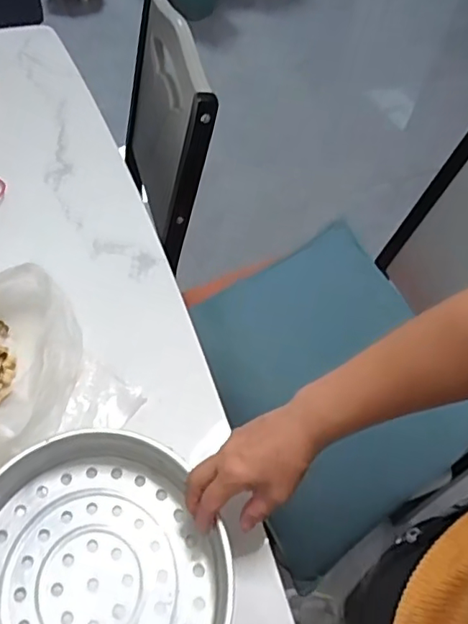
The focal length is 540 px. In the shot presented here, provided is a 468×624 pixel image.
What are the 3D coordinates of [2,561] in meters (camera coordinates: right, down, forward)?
(-0.233, 0.245, 0.557)

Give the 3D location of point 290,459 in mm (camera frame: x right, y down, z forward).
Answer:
(48, 128, 510)

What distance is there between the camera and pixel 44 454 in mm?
558

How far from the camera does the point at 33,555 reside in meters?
0.56

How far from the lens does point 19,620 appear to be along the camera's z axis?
53.5cm

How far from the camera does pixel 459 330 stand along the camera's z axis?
0.43m

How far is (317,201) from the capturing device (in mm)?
2071

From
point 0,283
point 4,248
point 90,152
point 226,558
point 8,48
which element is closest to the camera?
point 226,558

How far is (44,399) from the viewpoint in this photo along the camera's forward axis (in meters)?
0.64

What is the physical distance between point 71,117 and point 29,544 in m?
0.71

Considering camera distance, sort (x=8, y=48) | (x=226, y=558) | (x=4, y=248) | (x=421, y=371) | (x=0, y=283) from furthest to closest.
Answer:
(x=8, y=48), (x=4, y=248), (x=0, y=283), (x=226, y=558), (x=421, y=371)

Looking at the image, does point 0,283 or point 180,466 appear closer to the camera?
point 180,466

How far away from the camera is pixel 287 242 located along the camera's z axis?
2.20 meters

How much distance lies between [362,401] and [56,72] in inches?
34.62

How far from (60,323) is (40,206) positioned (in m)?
0.25

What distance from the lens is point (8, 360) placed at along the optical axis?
668 mm

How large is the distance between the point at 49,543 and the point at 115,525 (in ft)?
0.22

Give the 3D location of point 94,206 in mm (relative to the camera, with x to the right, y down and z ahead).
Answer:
(-225, -171, 835)

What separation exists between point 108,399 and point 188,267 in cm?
170.5

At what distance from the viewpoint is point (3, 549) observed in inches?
22.12

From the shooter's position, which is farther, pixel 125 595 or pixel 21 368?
pixel 21 368

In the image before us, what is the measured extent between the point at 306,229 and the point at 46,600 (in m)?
1.78
